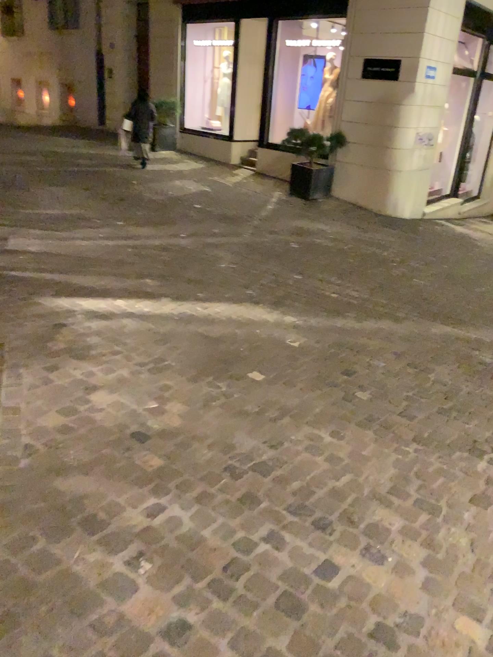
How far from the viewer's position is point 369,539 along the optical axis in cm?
197

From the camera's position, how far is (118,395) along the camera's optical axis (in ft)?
8.96

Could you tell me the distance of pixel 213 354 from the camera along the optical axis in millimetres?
3373

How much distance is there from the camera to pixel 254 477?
2.23 metres

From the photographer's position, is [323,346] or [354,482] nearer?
[354,482]

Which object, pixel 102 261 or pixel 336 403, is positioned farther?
pixel 102 261

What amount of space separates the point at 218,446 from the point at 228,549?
0.63 meters

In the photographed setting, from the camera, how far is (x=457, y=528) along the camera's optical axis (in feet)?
6.89

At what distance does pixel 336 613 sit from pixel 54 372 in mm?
1880

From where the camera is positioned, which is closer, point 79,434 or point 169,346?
point 79,434

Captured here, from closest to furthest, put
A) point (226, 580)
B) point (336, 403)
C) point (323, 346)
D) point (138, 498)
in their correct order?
point (226, 580) → point (138, 498) → point (336, 403) → point (323, 346)

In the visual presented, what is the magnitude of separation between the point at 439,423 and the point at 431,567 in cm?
117

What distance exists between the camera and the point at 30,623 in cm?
147

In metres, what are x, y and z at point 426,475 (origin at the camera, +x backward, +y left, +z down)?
(-2.43, -0.80, 0.68)

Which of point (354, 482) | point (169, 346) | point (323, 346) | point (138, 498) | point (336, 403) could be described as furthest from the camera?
point (323, 346)

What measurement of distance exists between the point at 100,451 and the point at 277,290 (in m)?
2.84

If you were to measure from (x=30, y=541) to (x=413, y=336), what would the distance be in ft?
10.6

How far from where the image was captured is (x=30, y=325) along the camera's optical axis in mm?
3402

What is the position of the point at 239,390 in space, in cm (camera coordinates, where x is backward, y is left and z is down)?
(-297, 4, 37)

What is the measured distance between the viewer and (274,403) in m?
2.89

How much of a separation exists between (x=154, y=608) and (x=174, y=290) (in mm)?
3085

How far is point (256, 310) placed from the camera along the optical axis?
425 cm

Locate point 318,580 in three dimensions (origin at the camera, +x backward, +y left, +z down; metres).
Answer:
(-1.75, -0.23, 0.83)
